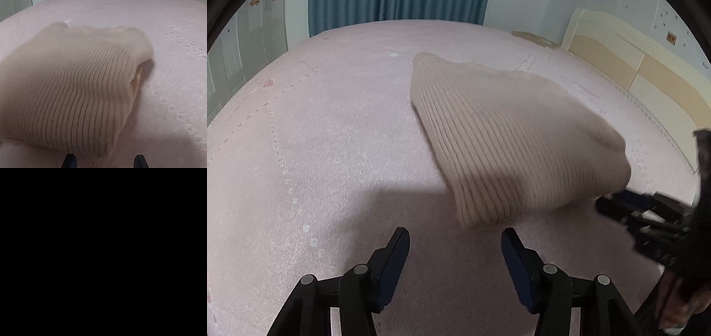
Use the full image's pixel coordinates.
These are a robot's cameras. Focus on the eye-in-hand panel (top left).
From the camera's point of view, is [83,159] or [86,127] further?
[83,159]

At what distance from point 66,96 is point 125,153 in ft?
0.248

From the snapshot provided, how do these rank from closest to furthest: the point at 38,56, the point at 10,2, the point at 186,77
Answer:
1. the point at 38,56
2. the point at 186,77
3. the point at 10,2

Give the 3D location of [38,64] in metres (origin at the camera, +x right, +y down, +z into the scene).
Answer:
(-0.068, -0.023, 0.160)

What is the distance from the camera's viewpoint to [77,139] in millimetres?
108

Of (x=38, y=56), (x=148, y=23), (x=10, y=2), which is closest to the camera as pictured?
(x=38, y=56)

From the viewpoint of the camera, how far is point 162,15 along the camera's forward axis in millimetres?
544

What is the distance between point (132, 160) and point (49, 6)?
102.6 cm

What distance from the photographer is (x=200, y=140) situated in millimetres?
143

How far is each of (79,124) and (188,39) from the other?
37.4cm

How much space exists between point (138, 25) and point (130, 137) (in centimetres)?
36.0

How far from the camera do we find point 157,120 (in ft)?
0.553

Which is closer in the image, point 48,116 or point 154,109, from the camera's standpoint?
point 48,116

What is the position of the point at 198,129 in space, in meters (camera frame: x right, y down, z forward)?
(0.108, 0.046, 0.155)

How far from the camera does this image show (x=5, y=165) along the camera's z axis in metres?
0.132

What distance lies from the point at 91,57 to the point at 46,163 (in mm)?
111

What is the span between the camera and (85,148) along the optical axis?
0.355 ft

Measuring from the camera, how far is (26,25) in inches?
23.13

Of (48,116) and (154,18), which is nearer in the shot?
(48,116)

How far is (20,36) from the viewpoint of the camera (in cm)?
48.2

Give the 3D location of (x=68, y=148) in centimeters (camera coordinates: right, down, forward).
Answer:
(-2.6, 4.8, 11.3)

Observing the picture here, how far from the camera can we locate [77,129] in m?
0.108

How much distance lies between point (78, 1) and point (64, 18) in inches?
16.98
